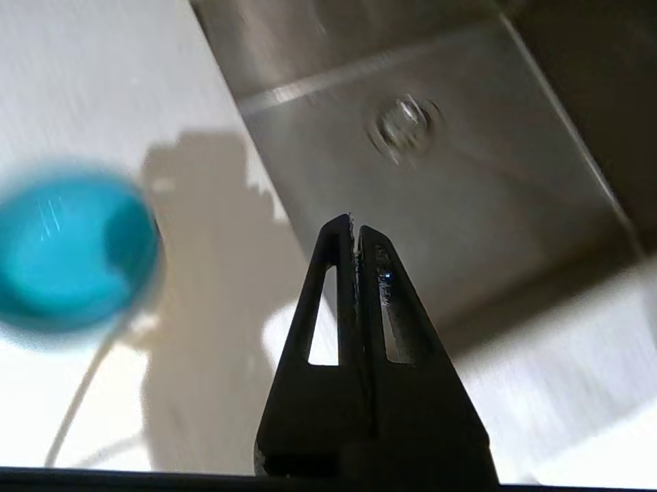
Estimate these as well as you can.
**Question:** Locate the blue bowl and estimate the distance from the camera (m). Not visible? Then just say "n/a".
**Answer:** (57, 250), 0.302 m

